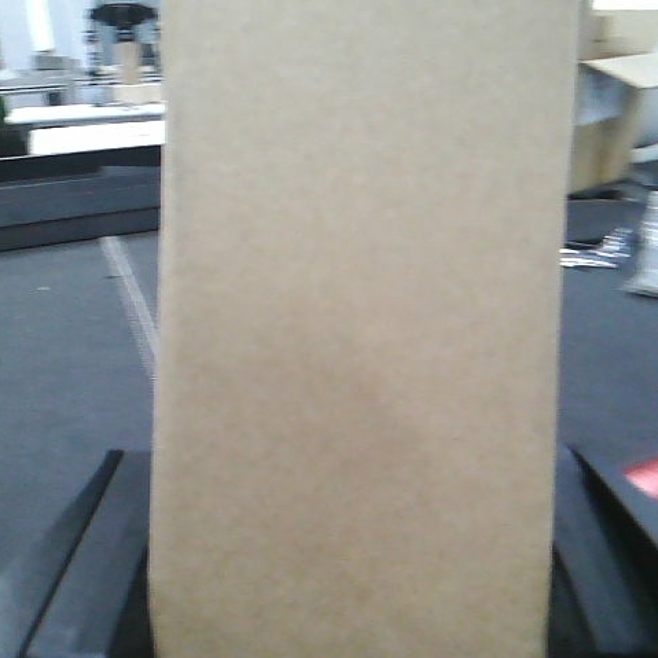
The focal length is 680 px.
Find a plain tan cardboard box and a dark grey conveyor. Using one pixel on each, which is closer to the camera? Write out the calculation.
Plain tan cardboard box: at (366, 330), depth ≈ 8.0 cm
Dark grey conveyor: at (19, 370), depth ≈ 70.0 cm
Compare the depths: 8.0 < 70.0
Closer: plain tan cardboard box
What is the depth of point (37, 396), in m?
0.651
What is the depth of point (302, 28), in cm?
7.9
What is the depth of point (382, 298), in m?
0.080
